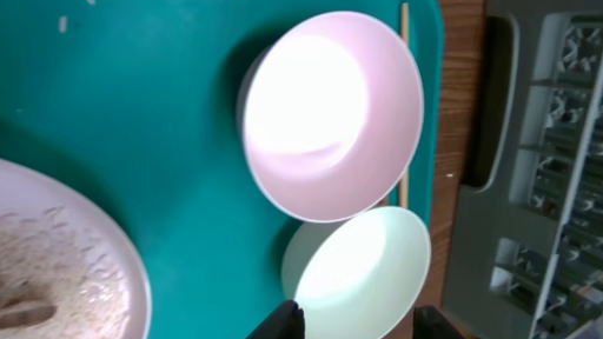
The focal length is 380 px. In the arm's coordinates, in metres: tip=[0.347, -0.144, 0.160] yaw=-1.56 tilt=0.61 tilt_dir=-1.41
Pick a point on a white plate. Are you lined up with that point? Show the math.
White plate: at (21, 193)
Spot straight below the gripper: (196, 155)
Offset right in the image ≈ -0.080 m
Offset up in the image ≈ -0.003 m
Image right, in the arm's axes = (cos(yaw), sin(yaw)) = (cos(-1.56), sin(-1.56)) = (0.011, -1.000)
Image up, in the arm's axes = (-sin(yaw), cos(yaw)) = (1.000, 0.011)
Move = offset right × image right + offset up × image up = -0.080 × (0.011, -1.000) + (-0.003) × (1.000, 0.011) = (-0.004, 0.080) m
Target = tip + move = (0.347, -0.144) + (-0.004, 0.080) = (0.343, -0.064) m
Length of the move = √((-0.004)² + 0.080²) = 0.080 m
Lined up (within 0.02 m)? 0.080 ≥ 0.02, so no
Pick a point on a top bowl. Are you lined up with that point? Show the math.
Top bowl: at (330, 111)
Spot straight below the gripper: (196, 155)
Offset right in the image ≈ 0.088 m
Offset up in the image ≈ 0.019 m
Image right, in the arm's axes = (cos(yaw), sin(yaw)) = (cos(-1.56), sin(-1.56)) = (0.011, -1.000)
Image up, in the arm's axes = (-sin(yaw), cos(yaw)) = (1.000, 0.011)
Move = offset right × image right + offset up × image up = 0.088 × (0.011, -1.000) + 0.019 × (1.000, 0.011) = (0.020, -0.088) m
Target = tip + move = (0.347, -0.144) + (0.020, -0.088) = (0.367, -0.232) m
Length of the move = √(0.020² + (-0.088)²) = 0.090 m
Lined up (within 0.02 m)? 0.090 ≥ 0.02, so no
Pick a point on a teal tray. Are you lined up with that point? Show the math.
Teal tray: at (111, 94)
Spot straight below the gripper: (196, 155)
Offset right in the image ≈ -0.036 m
Offset up in the image ≈ 0.038 m
Image right, in the arm's axes = (cos(yaw), sin(yaw)) = (cos(-1.56), sin(-1.56)) = (0.011, -1.000)
Image up, in the arm's axes = (-sin(yaw), cos(yaw)) = (1.000, 0.011)
Move = offset right × image right + offset up × image up = -0.036 × (0.011, -1.000) + 0.038 × (1.000, 0.011) = (0.038, 0.036) m
Target = tip + move = (0.347, -0.144) + (0.038, 0.036) = (0.385, -0.108) m
Length of the move = √(0.038² + 0.036²) = 0.052 m
Lined up (within 0.02 m)? 0.052 ≥ 0.02, so no
